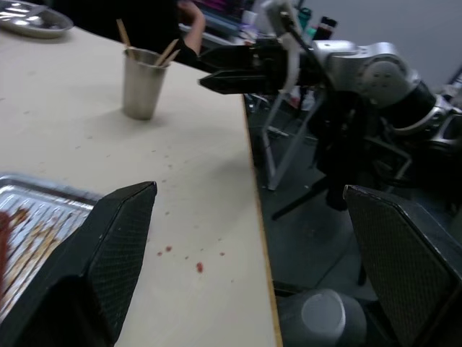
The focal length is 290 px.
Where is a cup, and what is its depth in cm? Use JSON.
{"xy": [143, 79], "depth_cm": 38.8}
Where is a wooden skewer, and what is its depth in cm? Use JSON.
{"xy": [131, 53], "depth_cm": 38.4}
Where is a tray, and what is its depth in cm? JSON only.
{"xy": [45, 210], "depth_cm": 22.4}
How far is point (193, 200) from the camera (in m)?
0.30
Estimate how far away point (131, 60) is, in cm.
37.8
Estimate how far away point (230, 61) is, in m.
0.35
